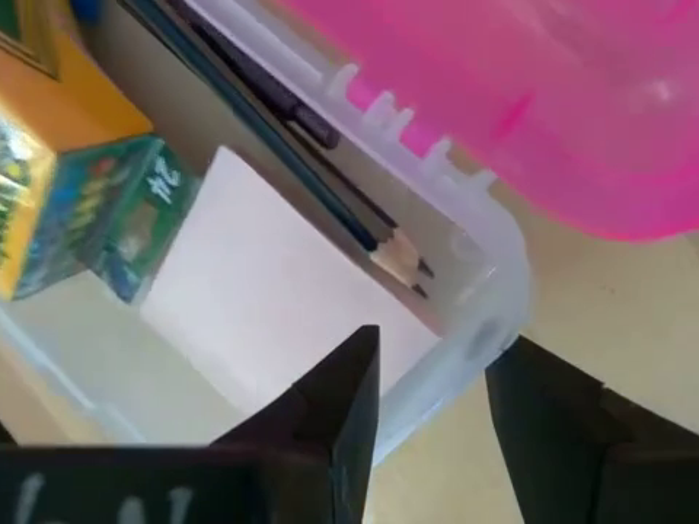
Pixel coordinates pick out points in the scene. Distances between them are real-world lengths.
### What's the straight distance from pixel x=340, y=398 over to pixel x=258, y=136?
Close to 94 mm.

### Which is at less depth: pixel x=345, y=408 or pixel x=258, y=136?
Pixel x=345, y=408 is closer to the camera.

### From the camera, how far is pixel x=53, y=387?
Close to 247 mm.

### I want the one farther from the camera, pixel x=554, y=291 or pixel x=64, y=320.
It would be pixel x=64, y=320.

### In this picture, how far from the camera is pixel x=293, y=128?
Roughly 141 mm from the viewpoint.

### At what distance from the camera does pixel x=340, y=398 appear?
Depth: 68 mm.

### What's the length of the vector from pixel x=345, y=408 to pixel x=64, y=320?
About 201 mm apart.

